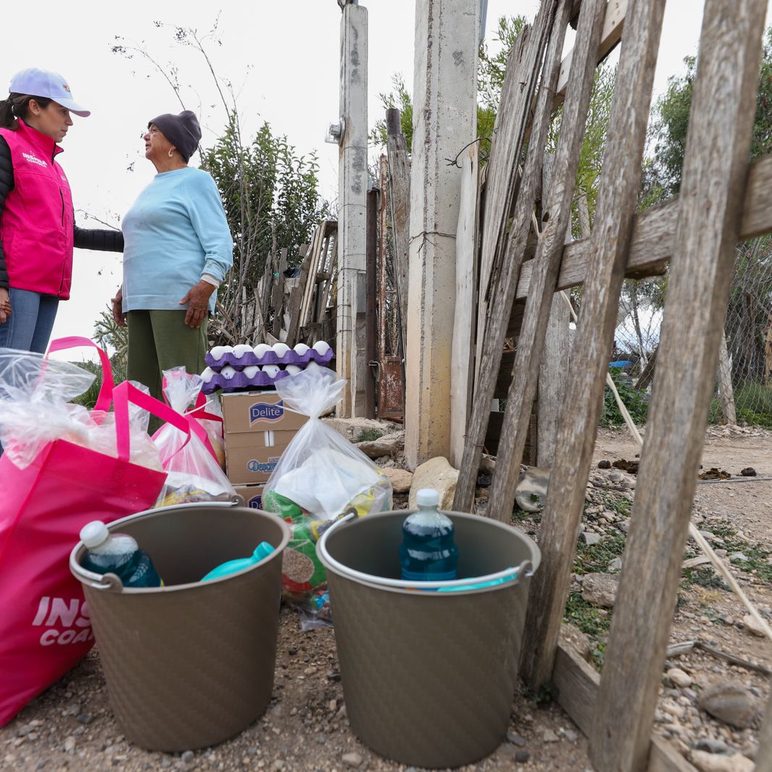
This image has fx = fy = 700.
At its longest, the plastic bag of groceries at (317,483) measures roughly 470 millimeters.
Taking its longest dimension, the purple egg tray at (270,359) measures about 300 millimeters.
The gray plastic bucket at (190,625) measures 332 millimeters across.
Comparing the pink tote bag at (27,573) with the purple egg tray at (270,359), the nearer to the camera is the pink tote bag.
